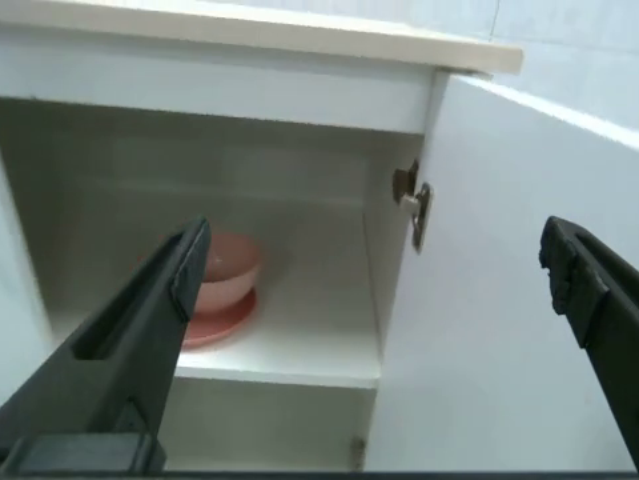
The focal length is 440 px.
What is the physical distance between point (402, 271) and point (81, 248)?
519 mm

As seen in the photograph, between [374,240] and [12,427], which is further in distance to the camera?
[374,240]

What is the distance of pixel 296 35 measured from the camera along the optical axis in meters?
0.299

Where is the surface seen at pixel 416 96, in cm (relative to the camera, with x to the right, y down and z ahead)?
(7.6, -11.2, 33.3)

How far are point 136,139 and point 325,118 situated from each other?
0.590 m

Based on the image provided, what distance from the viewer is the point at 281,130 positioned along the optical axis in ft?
2.630

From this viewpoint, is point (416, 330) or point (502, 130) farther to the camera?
point (416, 330)

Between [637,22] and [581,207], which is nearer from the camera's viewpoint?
[581,207]

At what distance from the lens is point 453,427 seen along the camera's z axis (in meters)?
0.297

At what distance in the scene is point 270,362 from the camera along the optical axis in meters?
0.505

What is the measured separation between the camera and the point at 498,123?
0.237 metres

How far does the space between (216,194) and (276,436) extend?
0.458 meters

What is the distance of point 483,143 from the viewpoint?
254mm

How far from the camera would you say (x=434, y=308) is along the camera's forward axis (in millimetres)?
332

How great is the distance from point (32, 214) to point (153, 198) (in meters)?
0.191

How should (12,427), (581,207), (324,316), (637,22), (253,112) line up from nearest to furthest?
(12,427) → (581,207) → (253,112) → (324,316) → (637,22)

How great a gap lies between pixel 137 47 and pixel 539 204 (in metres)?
0.286

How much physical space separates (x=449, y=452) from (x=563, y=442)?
13.8 cm

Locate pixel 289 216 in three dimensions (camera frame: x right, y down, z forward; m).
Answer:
(-0.053, -0.041, 0.800)

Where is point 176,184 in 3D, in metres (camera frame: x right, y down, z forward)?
(-0.278, -0.107, 0.867)

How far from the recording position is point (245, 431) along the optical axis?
2.363ft

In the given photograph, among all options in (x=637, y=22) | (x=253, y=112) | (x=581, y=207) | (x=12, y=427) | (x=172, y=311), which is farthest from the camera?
(x=637, y=22)

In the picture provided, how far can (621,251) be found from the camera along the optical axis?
15.2cm
